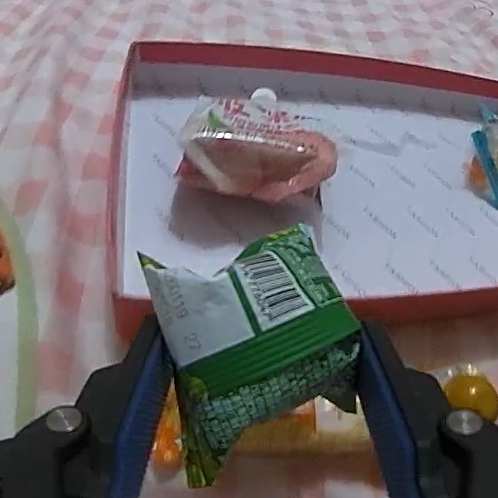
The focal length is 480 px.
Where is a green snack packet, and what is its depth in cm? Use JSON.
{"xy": [263, 335], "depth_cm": 9.9}
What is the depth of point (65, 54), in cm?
28.2
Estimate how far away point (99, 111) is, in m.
0.268
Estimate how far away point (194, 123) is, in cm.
21.2
